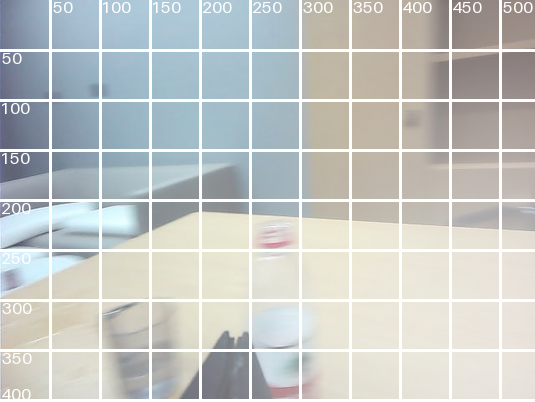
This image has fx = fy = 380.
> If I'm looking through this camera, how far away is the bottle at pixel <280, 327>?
approx. 0.334 m
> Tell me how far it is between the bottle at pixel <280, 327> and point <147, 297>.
approx. 0.473 m
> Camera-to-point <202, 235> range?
approx. 1.058 m
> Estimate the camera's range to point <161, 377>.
approx. 0.445 m
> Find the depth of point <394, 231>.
approx. 0.938 m
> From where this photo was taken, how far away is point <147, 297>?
approx. 0.731 m
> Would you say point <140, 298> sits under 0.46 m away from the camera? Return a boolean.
false
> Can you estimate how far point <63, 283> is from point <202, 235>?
approx. 0.350 m
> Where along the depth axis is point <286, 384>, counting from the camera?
approx. 0.339 m
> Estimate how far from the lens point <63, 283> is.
approx. 0.850 m
